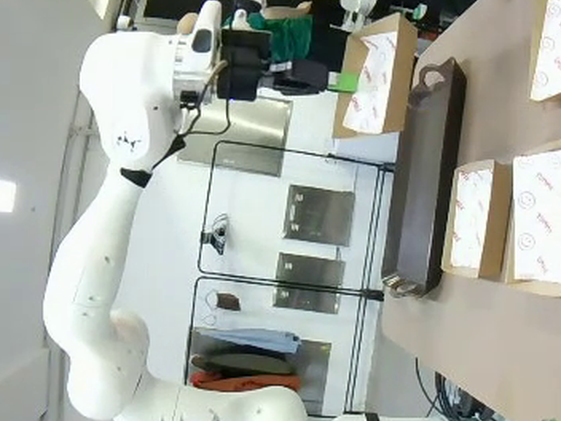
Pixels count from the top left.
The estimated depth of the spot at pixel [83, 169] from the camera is 4.26 m.
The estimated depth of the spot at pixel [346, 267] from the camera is 4.31 m.
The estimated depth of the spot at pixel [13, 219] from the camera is 3.22 m.
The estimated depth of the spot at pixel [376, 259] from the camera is 4.33 m.
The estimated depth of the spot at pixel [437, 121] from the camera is 0.95 m.
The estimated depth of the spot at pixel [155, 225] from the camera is 4.27 m.
